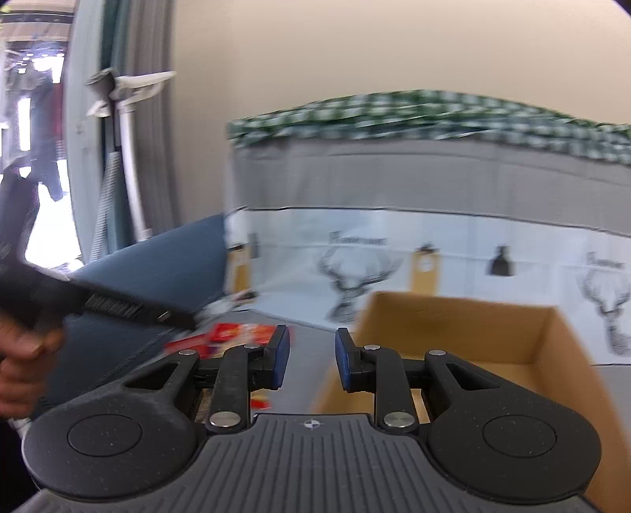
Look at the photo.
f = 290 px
1. How much distance separates the camera from pixel (239, 334)?
50.7 cm.
2. Please compare pixel (197, 347) and pixel (277, 218) and say which is nearer to the camera.
Pixel (197, 347).
3. Quick one: depth of pixel (407, 251)?
60.4 cm.
4. Find the depth of pixel (364, 17).
64.1 cm.
